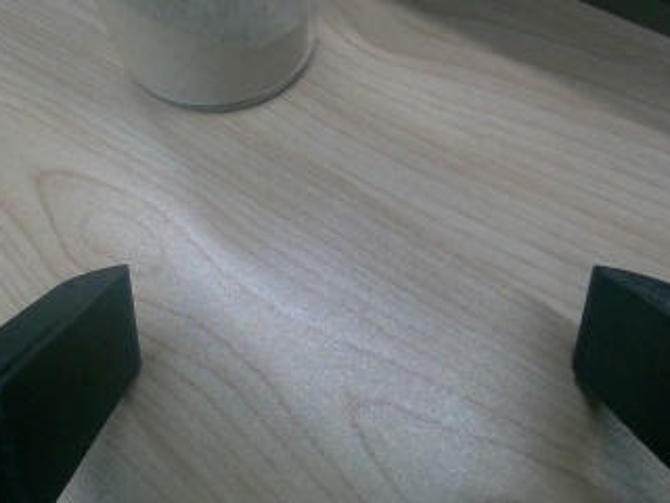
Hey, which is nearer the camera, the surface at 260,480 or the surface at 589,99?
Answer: surface at 260,480
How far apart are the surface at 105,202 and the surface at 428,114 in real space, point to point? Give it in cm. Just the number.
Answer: 8.5
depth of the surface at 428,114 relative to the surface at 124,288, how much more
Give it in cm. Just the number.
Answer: 4.7
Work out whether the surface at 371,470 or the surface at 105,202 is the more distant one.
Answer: surface at 105,202
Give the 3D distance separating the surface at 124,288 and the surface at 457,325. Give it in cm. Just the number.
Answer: 6.5
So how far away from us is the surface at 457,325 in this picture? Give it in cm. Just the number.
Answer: 9.5
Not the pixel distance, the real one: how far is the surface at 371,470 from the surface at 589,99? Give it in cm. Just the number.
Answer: 11.0
